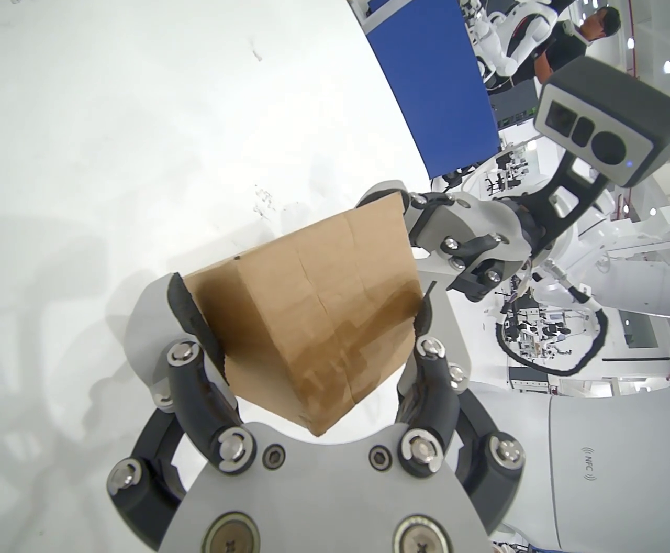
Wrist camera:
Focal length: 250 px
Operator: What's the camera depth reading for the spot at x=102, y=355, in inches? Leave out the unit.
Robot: 4.4
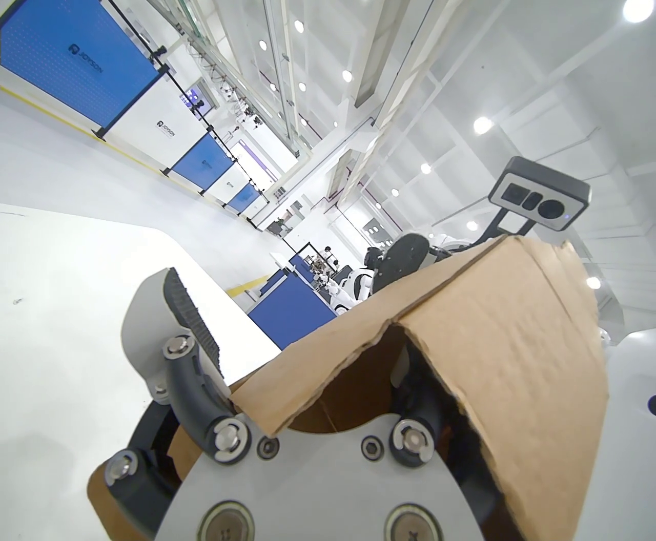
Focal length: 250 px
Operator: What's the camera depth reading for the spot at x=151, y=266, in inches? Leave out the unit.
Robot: 17.7
